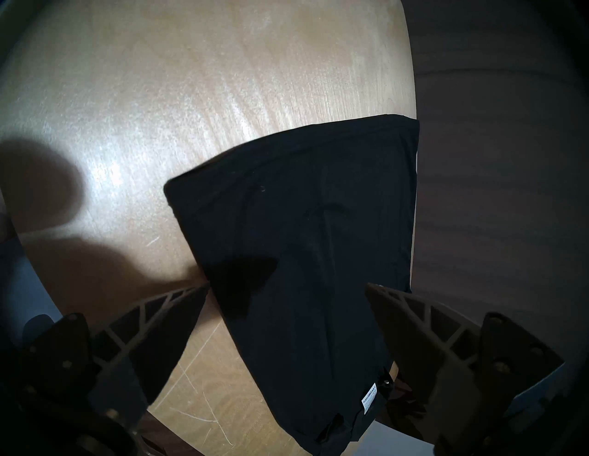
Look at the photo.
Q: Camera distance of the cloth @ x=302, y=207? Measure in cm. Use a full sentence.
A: Seen from the camera, the cloth @ x=302, y=207 lies at a depth of 18.6 cm.
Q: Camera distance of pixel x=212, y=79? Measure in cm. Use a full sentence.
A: Seen from the camera, pixel x=212, y=79 lies at a depth of 11.2 cm.
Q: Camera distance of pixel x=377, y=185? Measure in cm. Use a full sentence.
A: Seen from the camera, pixel x=377, y=185 lies at a depth of 30.3 cm.
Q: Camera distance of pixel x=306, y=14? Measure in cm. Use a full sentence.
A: Seen from the camera, pixel x=306, y=14 lies at a depth of 15.6 cm.
